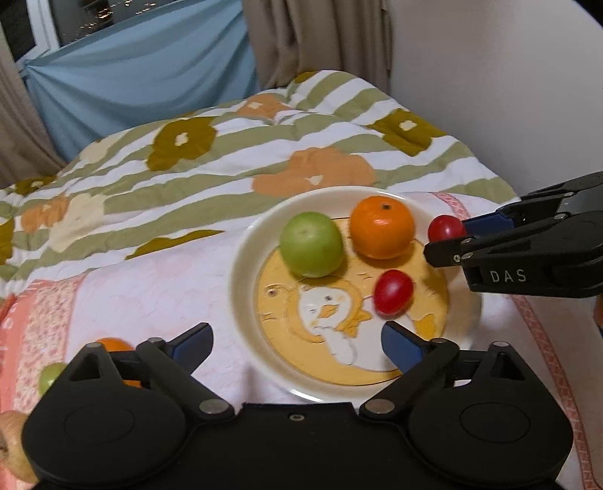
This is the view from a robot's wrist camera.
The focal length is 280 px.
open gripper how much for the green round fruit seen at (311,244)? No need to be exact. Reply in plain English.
About 0.05 m.
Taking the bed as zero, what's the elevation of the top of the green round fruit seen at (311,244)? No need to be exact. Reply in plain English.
Its top is 0.05 m up.
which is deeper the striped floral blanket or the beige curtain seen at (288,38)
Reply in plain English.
It's the beige curtain.
